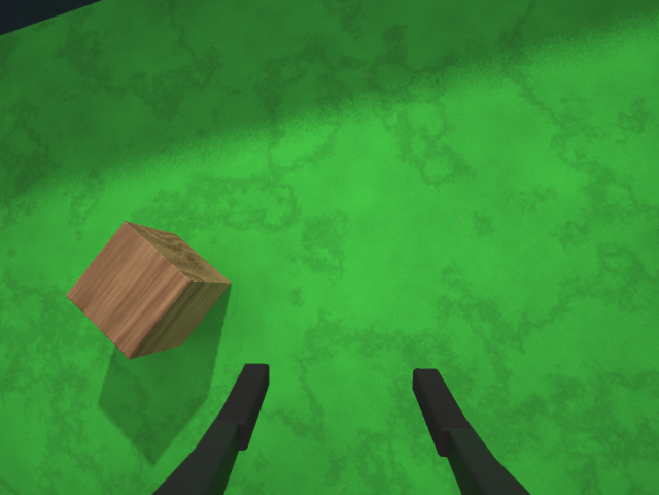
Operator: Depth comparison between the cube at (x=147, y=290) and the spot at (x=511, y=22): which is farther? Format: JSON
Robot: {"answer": "spot at (x=511, y=22)"}
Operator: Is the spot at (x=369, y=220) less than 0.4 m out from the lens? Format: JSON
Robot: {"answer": true}
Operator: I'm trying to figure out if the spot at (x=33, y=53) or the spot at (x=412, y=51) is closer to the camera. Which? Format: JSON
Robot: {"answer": "spot at (x=412, y=51)"}
